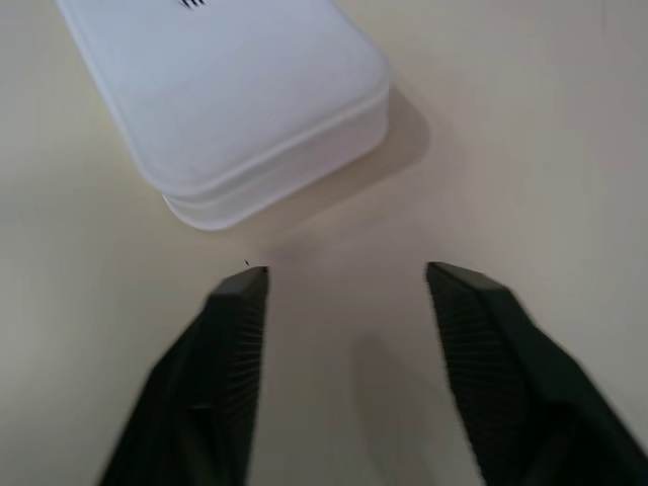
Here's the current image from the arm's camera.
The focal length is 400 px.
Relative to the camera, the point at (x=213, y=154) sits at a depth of 113 mm.
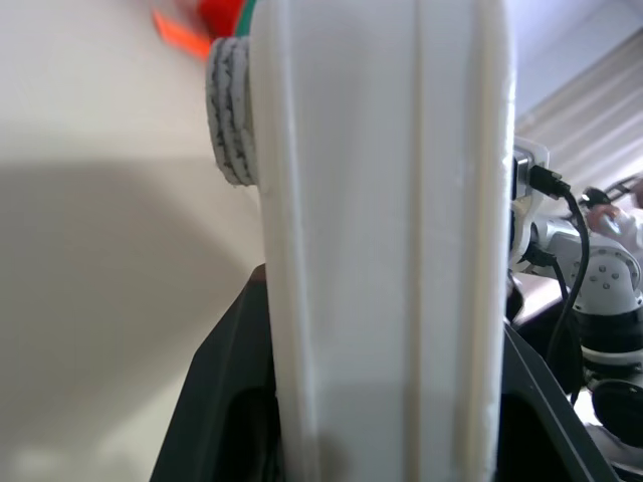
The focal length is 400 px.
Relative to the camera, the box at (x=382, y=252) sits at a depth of 57 mm.
